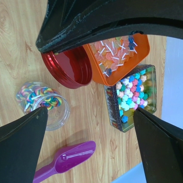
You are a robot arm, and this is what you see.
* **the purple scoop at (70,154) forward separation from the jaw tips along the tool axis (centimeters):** 6.4
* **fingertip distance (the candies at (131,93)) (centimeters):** 40.7
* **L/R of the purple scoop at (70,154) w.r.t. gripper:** left
